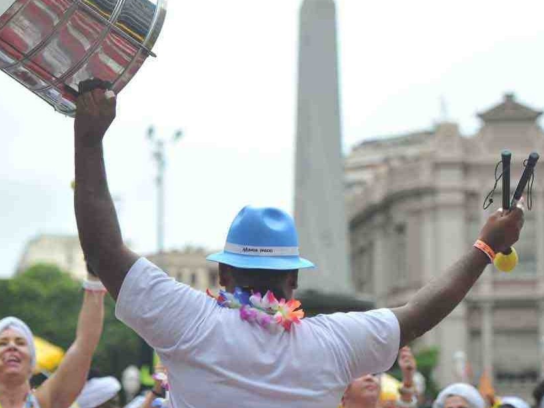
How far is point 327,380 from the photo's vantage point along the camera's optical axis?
12.6 ft

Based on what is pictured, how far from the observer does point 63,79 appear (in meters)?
4.11

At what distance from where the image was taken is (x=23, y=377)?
656 centimetres

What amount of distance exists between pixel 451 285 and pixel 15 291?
245 ft

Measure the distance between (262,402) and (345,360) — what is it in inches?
11.6

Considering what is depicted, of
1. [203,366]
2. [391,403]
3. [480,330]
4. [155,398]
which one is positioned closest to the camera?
[203,366]

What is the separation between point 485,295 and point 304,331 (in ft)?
194

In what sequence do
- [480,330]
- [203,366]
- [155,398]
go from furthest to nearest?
[480,330], [155,398], [203,366]

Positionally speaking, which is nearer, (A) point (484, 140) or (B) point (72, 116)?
(B) point (72, 116)

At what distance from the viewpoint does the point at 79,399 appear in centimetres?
952

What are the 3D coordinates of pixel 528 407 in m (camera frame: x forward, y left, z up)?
(9.04, -1.73, -1.37)

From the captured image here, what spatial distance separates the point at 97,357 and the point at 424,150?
1909 cm

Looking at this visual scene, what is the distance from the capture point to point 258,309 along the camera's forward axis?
152 inches

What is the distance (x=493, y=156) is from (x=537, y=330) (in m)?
8.36

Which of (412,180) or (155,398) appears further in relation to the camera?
(412,180)

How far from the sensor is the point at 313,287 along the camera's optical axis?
28628 mm

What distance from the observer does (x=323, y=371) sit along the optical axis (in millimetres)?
3839

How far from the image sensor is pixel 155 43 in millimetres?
4234

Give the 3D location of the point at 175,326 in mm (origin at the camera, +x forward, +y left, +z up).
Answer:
(3783, 271, -345)

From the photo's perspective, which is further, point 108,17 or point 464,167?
point 464,167

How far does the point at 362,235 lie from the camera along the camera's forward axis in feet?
236

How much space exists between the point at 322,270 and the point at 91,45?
26169 mm

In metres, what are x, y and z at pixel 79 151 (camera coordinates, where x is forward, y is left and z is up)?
(3.89, 0.56, 0.15)
